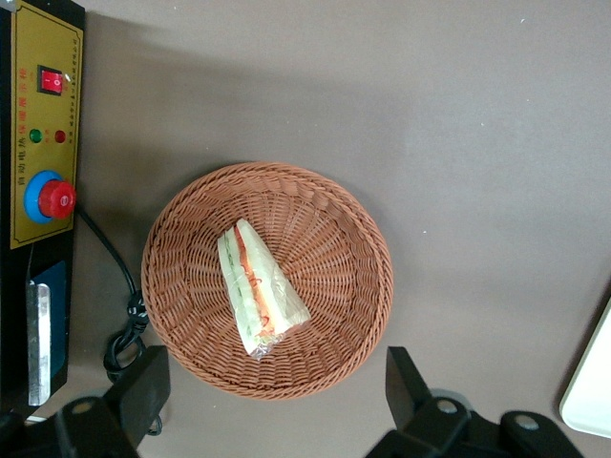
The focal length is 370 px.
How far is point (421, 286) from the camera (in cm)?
47.8
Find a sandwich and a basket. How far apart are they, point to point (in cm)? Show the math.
Sandwich: pixel (260, 291), depth ~ 38.4 cm
Basket: pixel (363, 247), depth ~ 42.9 cm
Offset across the image ~ 12.2 cm
Depth offset = 42.9 - 38.4 = 4.5 cm
Total distance = sqrt(offset across the image**2 + depth offset**2) = sqrt(12.2**2 + 4.5**2) = 13.0 cm
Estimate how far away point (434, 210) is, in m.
0.454
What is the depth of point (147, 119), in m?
0.441
